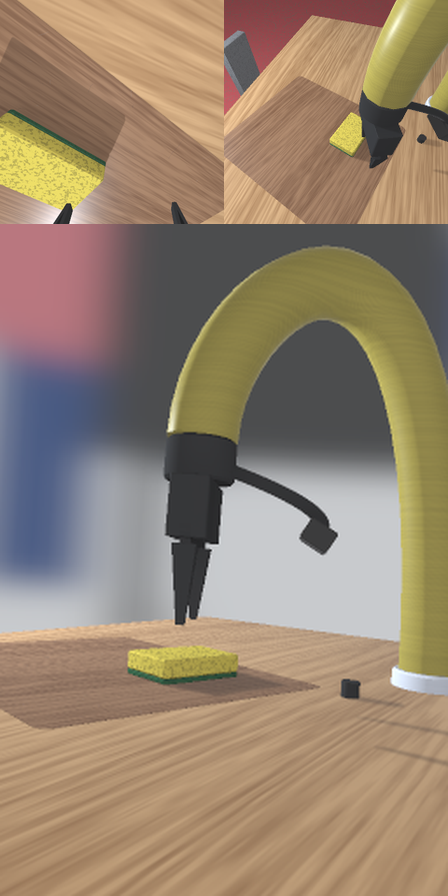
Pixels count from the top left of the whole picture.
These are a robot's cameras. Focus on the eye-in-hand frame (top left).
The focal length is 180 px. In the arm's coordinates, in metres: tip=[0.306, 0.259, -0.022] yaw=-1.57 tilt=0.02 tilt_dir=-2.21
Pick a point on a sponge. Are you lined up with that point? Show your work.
Sponge: at (37, 162)
Where the gripper would land: (123, 146)
Gap right in the picture: about -0.082 m
Gap up in the picture: about 0.004 m
Picture right, in the arm's axes = (cos(yaw), sin(yaw)) = (cos(-1.57), sin(-1.57)) = (0.001, -1.000)
Picture up, in the arm's axes = (-sin(yaw), cos(yaw)) = (1.000, 0.001)
Move = gap right * picture right + gap up * picture up = -0.082 * (0.001, -1.000) + 0.004 * (1.000, 0.001) = (0.004, 0.082) m
New position = tip + move = (0.306, 0.259) + (0.004, 0.082) = (0.310, 0.341) m
Distance to move = sqrt(0.004^2 + 0.082^2) = 0.082 m
Lined up (within 0.02 m)? 0.082 >= 0.02, so no
